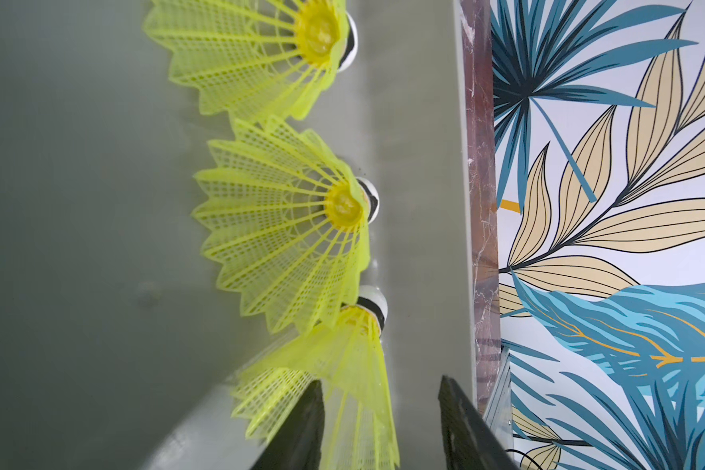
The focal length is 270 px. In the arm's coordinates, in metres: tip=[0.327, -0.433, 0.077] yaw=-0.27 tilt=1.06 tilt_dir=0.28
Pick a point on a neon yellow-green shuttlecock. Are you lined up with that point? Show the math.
Neon yellow-green shuttlecock: at (256, 52)
Going straight down, the gripper lands at: (289, 355)
Offset right in the image ~ -0.021 m
Offset up in the image ~ 0.118 m
Image right, in the arm's axes = (cos(yaw), sin(yaw)) = (cos(-0.27), sin(-0.27)) = (0.964, -0.267)
Image up, in the arm's axes = (-sin(yaw), cos(yaw)) = (0.267, 0.964)
Move = offset right * image right + offset up * image up = -0.021 * (0.964, -0.267) + 0.118 * (0.267, 0.964) = (0.011, 0.119) m
Goal = tip + move = (0.327, -0.433) + (0.011, 0.119) = (0.338, -0.314) m
Distance to move = sqrt(0.011**2 + 0.119**2) = 0.120 m
Lined up (within 0.02 m)? 0.120 >= 0.02, so no
